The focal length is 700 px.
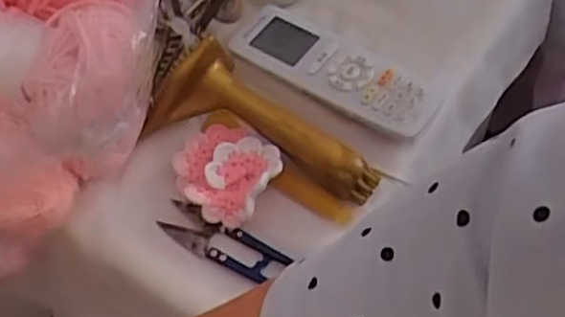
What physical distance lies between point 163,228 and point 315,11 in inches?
7.90

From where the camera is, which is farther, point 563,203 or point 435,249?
point 435,249

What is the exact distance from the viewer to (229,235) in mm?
451

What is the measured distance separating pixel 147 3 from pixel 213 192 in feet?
0.407

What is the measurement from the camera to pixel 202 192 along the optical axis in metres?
0.445

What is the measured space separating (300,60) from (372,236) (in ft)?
0.814

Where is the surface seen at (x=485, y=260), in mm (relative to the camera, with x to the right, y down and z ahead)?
(63, 32, 215)

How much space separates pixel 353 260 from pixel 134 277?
218 mm

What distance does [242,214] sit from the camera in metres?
0.440

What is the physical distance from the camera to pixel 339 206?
0.449 m

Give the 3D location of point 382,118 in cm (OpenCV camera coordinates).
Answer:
(6.6, -2.7, 46.5)

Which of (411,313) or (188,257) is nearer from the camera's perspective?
(411,313)

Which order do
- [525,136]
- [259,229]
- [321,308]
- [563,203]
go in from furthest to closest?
[259,229]
[321,308]
[525,136]
[563,203]

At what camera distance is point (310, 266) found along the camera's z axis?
0.922 feet

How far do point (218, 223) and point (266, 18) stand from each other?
0.542 feet

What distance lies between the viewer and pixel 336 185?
447 mm

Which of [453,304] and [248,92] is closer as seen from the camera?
[453,304]

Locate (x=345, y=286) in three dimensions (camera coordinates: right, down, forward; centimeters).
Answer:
(2.3, 4.7, 25.8)

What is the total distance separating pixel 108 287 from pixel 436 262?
0.946 ft

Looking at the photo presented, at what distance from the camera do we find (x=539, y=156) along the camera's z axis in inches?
8.52

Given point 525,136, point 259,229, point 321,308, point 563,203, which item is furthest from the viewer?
point 259,229

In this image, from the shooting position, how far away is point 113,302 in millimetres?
477

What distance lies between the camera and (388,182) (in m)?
0.458
